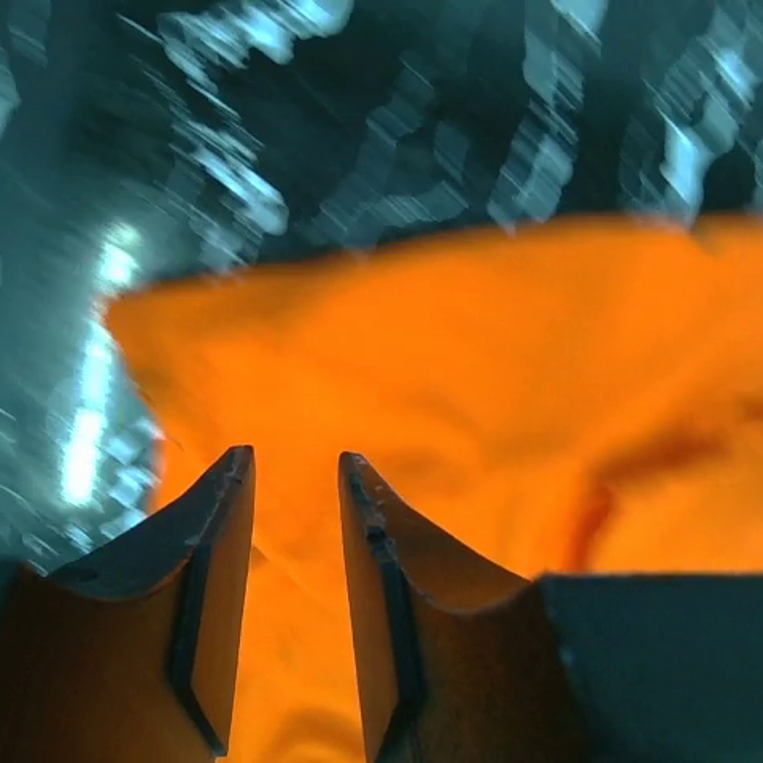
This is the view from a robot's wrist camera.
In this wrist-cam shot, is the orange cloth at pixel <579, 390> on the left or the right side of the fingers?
Right

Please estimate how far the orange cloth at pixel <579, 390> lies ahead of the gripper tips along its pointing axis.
8.1 cm

